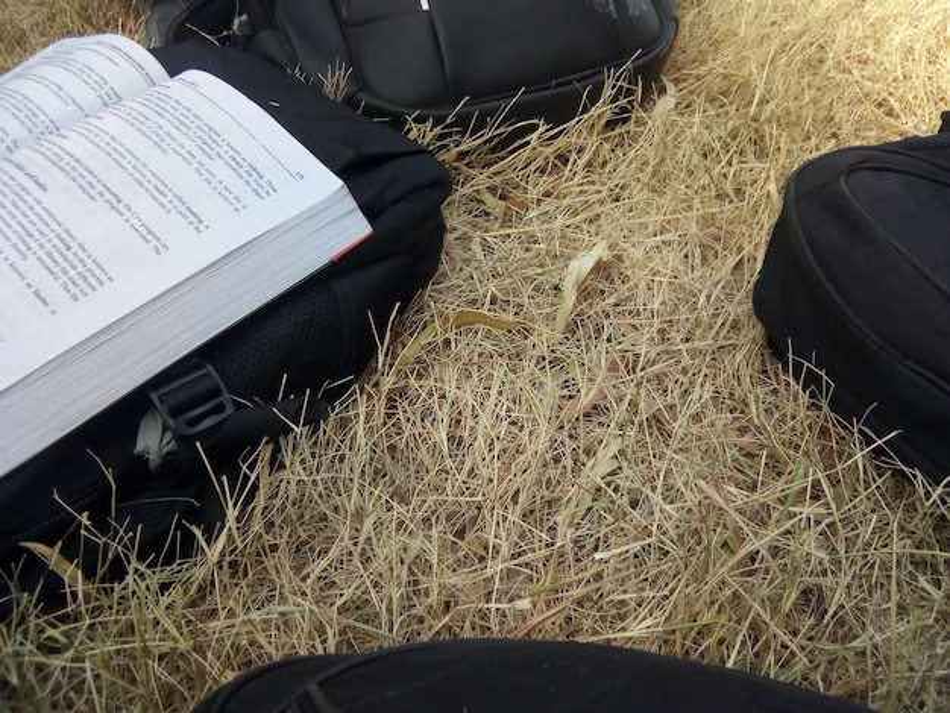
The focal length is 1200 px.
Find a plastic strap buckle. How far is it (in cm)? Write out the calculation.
Pixel: (193, 401)
Opposite edges: (157, 410), (226, 390)
Apparent size = sqrt((226 - 157)^2 + (410 - 390)^2) = 72 px
Real size: about 3.4 cm
Depth = focal length * real size / apparent size = 1200 * 3.4 / 72 = 56.7 cm
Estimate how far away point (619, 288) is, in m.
0.71
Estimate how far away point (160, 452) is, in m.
0.56
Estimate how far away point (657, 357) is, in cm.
67.2
